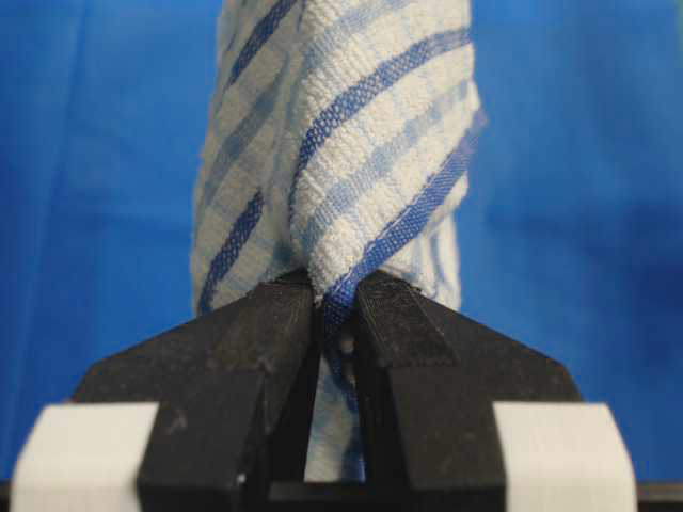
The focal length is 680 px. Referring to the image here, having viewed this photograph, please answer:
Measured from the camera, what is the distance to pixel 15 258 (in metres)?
0.518

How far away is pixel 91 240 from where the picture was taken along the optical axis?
528 mm

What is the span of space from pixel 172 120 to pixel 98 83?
0.078 metres

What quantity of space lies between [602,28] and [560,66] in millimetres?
71

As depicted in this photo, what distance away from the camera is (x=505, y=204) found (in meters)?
0.567

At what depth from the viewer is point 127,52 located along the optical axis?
2.004 ft

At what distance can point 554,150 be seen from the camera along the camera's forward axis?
23.39 inches

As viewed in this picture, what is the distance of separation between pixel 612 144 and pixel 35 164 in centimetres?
49.6

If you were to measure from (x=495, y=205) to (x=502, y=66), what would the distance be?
15.1cm

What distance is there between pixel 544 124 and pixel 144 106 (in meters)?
0.353

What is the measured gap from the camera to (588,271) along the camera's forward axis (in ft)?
1.800

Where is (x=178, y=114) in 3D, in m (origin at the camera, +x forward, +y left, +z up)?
(0.584, 0.130, 0.117)

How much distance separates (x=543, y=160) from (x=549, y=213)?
0.052 m

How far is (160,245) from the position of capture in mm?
526

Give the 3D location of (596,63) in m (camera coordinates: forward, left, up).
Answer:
(0.641, -0.253, 0.178)

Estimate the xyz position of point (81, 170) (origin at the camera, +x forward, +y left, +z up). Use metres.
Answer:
(0.556, 0.203, 0.066)

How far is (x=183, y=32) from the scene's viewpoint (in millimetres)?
623

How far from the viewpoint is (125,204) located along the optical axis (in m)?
0.543
